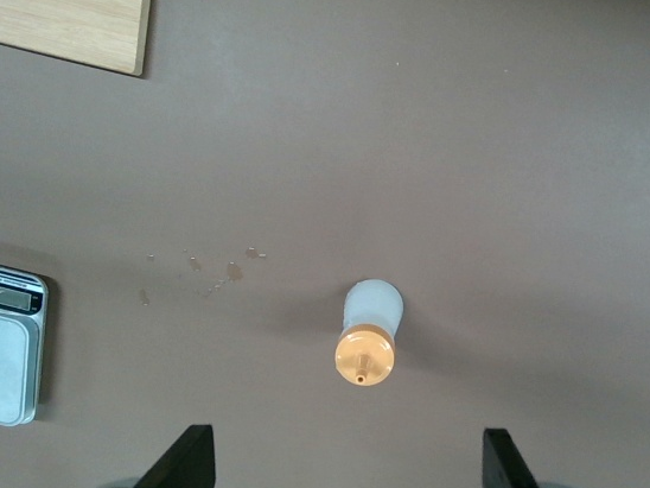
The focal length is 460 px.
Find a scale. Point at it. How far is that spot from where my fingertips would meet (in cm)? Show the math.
Where the fingertips would meet: at (352, 437), depth ≈ 16.4 cm
Scale: at (21, 289), depth ≈ 55.3 cm
Forward = object depth - fingertip depth = 55.3 - 16.4 = 38.9 cm
Right of the fingertips ≈ -42.8 cm
Down from the fingertips ≈ -3.7 cm
Total distance = √(forward² + right² + down²) = √(38.9² + (-42.8)² + (-3.7)²) = 58.0 cm
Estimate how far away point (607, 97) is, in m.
0.505
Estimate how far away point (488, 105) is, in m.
0.510
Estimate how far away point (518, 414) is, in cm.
58.9
